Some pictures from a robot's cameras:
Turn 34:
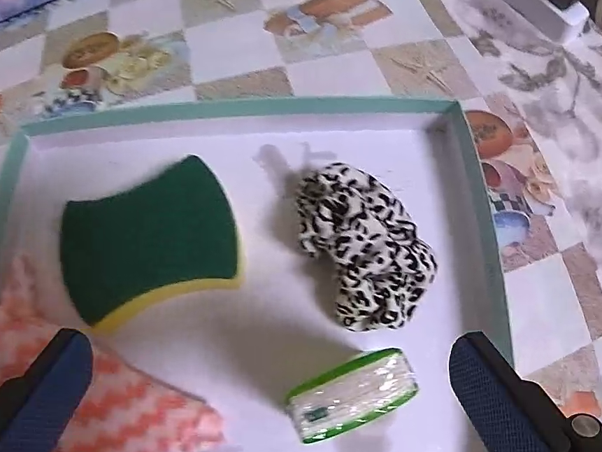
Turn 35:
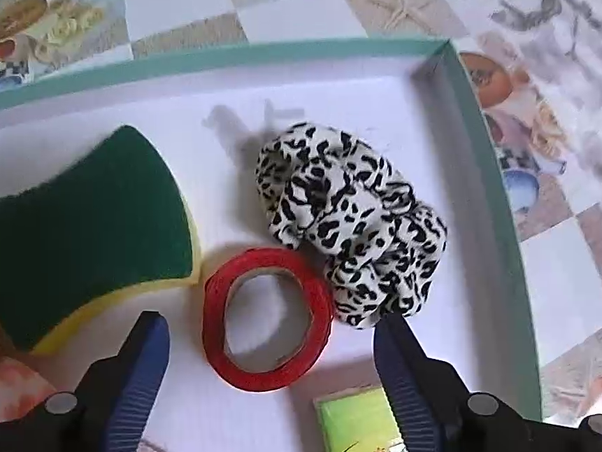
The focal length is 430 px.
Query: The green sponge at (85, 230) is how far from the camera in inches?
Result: 6.5 inches
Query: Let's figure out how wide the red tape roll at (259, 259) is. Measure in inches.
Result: 2.0 inches
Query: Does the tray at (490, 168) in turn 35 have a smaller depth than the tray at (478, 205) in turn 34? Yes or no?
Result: yes
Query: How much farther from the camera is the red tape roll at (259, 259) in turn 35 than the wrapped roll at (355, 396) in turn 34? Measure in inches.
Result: 1.1 inches
